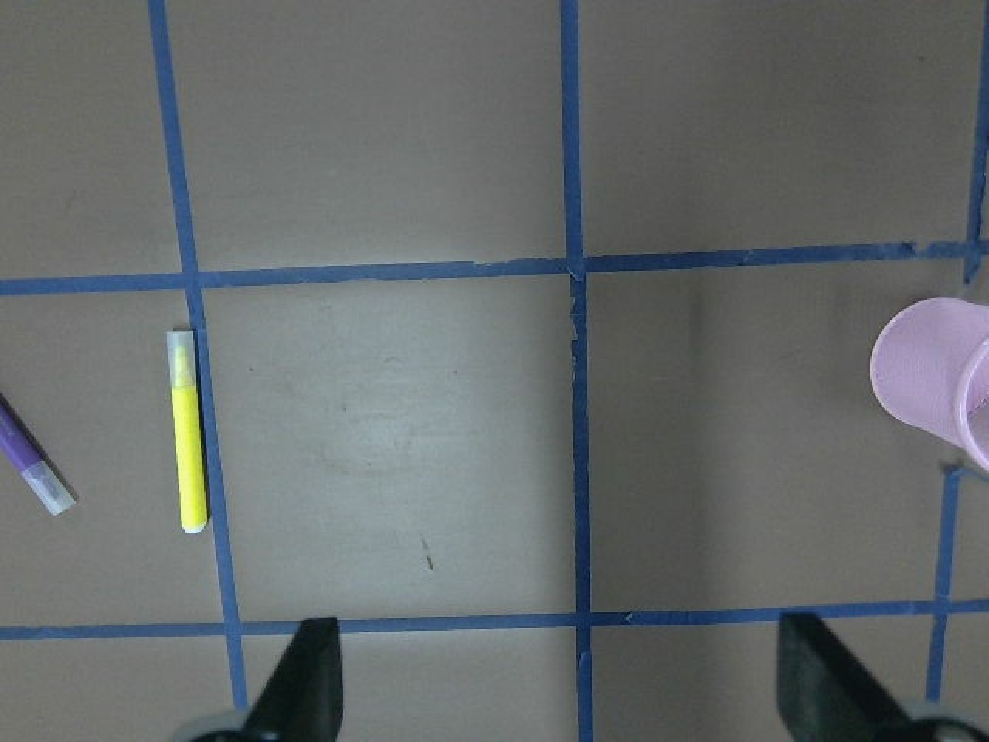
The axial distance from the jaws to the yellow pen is 29.7 cm.
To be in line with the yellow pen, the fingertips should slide 21.4 cm left.
